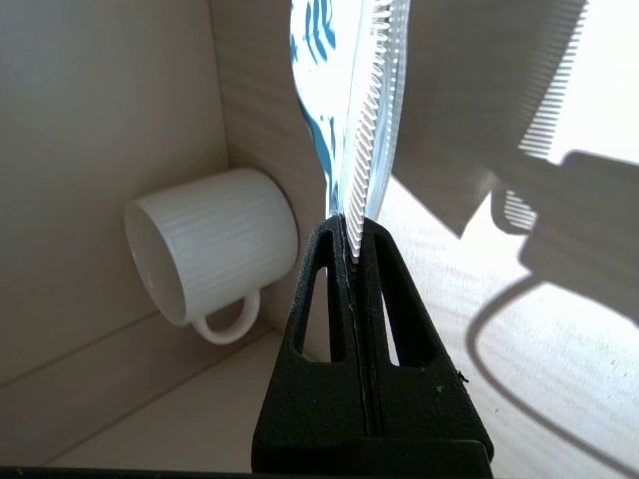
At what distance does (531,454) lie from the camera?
0.231 m

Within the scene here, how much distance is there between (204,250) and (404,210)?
0.125 m

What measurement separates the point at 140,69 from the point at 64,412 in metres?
0.246

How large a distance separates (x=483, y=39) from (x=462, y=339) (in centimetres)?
15.0

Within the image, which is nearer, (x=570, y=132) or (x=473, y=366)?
(x=570, y=132)

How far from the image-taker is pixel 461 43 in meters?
0.184

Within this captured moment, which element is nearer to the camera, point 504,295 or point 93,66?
point 504,295

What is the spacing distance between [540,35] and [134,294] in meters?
0.316

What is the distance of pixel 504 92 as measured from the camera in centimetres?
17.9

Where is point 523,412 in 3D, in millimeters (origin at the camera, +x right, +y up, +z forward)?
(106, -90, 226)

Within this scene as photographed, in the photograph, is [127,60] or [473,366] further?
[127,60]

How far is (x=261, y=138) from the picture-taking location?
1.029 ft

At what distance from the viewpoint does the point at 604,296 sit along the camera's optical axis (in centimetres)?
17.8

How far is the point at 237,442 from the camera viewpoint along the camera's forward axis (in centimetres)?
30.2

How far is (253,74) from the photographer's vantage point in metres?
0.294

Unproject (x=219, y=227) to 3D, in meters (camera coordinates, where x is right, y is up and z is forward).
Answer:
(-0.064, 0.008, 0.282)

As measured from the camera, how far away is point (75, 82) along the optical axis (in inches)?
10.47
